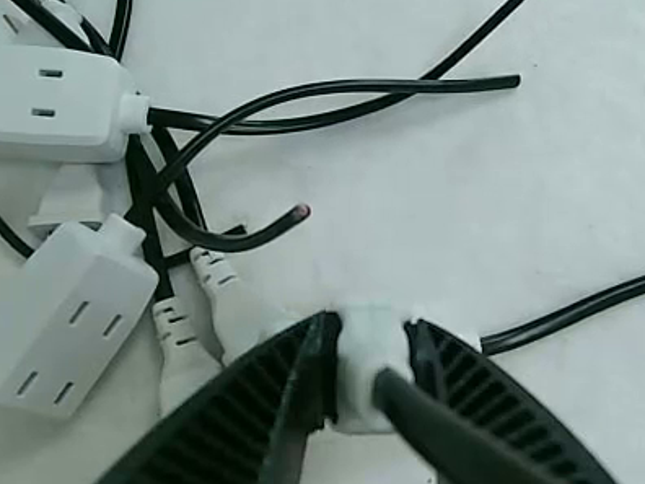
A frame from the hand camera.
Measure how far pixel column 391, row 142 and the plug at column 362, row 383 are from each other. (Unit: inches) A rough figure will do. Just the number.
5
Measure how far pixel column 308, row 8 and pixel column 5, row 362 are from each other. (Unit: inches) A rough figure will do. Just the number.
6
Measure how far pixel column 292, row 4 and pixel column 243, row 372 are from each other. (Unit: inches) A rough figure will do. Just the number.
7
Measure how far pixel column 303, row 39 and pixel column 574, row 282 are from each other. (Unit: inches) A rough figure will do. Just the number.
5
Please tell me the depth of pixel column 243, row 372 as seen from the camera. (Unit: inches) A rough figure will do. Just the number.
5
